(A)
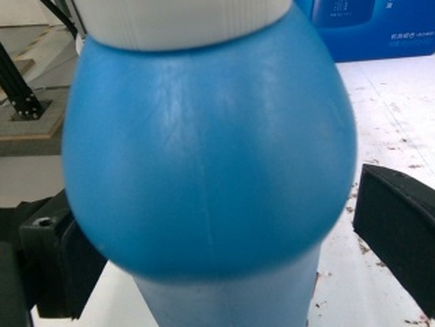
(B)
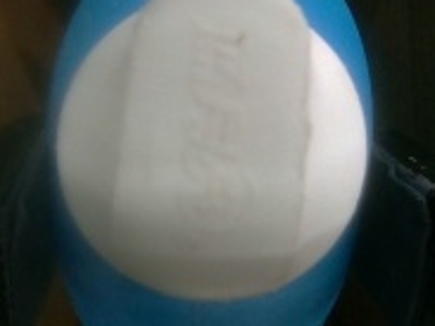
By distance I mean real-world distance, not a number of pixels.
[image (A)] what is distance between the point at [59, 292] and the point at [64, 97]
about 1.801 m
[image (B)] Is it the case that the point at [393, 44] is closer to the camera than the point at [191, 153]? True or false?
false
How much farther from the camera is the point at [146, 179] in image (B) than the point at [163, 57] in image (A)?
0.041 m
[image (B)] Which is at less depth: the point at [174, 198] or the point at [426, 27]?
the point at [174, 198]
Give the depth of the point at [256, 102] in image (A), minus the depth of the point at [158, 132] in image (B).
-0.035 m
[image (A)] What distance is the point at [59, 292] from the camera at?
about 0.069 m
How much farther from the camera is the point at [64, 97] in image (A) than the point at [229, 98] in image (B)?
1.552 m
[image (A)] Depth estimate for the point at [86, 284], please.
about 0.078 m
